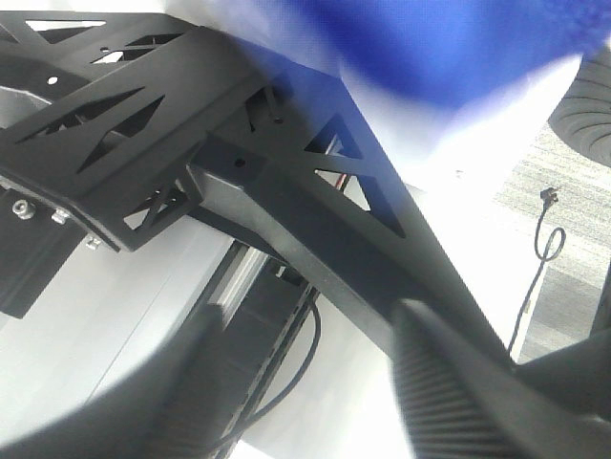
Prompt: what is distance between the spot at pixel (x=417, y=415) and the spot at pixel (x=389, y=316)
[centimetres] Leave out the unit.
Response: 4.0

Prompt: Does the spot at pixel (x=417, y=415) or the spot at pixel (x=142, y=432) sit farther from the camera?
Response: spot at pixel (x=417, y=415)

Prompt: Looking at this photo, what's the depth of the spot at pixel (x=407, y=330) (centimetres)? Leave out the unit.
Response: 10.6

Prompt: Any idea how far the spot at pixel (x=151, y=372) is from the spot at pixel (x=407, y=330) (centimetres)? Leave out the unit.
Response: 5.4

